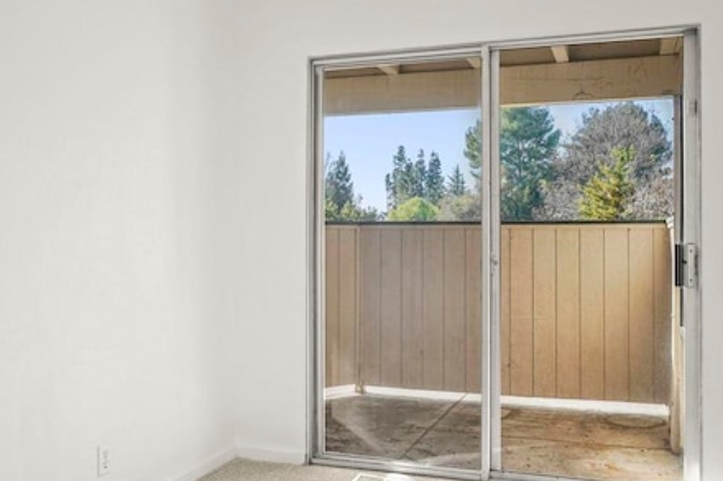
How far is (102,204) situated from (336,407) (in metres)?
1.61

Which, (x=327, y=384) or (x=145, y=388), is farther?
(x=327, y=384)

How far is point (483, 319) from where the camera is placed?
3.34 metres

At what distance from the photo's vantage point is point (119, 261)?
292cm

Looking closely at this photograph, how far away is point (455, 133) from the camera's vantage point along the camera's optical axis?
3424 millimetres

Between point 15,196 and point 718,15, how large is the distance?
2896 mm

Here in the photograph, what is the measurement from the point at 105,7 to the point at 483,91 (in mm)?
1712

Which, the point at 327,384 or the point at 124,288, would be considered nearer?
the point at 124,288

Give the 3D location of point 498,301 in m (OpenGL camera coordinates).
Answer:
(0.68, -0.30, -3.34)

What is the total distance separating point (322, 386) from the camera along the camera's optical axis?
3669 millimetres

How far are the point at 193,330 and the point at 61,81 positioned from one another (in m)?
1.33

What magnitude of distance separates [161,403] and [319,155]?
1.48 metres

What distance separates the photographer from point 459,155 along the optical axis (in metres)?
3.42

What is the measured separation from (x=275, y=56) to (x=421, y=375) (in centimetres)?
184

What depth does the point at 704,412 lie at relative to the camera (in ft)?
9.54

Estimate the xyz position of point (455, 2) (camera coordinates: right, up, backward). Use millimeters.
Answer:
(463, 1159, -3362)

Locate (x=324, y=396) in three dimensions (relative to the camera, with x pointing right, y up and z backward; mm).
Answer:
(-196, -837, -3671)

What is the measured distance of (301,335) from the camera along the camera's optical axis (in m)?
3.61

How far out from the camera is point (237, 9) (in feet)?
12.4

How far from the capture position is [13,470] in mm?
2390
